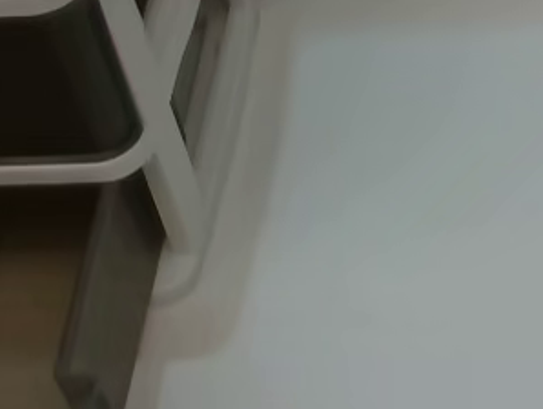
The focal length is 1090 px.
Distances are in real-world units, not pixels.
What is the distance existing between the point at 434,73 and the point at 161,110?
0.19m

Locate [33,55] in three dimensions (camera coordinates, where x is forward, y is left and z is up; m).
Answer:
(0.427, 0.089, 0.056)

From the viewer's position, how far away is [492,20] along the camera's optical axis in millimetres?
623

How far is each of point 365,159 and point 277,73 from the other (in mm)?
86

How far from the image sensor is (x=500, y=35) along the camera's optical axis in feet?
2.02

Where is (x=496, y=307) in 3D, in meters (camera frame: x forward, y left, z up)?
(0.497, -0.103, -0.047)

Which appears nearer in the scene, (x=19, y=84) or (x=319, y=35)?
(x=19, y=84)

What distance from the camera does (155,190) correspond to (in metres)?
0.50

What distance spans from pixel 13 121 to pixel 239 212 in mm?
140

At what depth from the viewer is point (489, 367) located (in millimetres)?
477

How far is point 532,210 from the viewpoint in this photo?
529 mm

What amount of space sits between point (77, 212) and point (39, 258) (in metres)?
0.03

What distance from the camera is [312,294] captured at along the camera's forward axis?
519 millimetres

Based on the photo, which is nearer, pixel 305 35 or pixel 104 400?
pixel 104 400

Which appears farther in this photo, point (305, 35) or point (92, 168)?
point (305, 35)

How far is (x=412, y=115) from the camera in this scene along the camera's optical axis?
0.58 meters

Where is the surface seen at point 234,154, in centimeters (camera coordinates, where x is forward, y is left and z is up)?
(58.8, 2.0, 2.7)

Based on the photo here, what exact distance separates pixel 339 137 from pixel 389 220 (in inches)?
2.53

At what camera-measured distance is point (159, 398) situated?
49.7 cm

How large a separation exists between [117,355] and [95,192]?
10.1cm

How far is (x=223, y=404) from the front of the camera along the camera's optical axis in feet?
1.60
